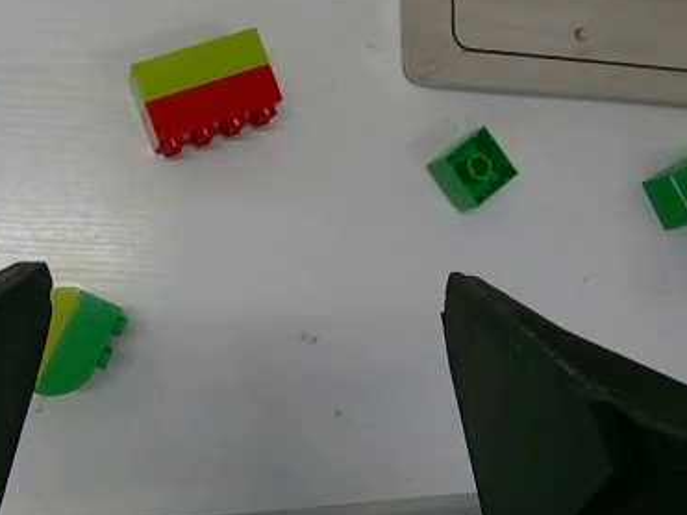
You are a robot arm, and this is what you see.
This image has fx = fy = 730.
Loading items starting from the right side of the image, is the yellow-green brick at <180, 71> loaded after or before the green brick at <471, 169>?
after
Does moving the yellow-green brick at <180, 71> a short way to the right in the image take it farther from the green brick at <471, 169>?
no
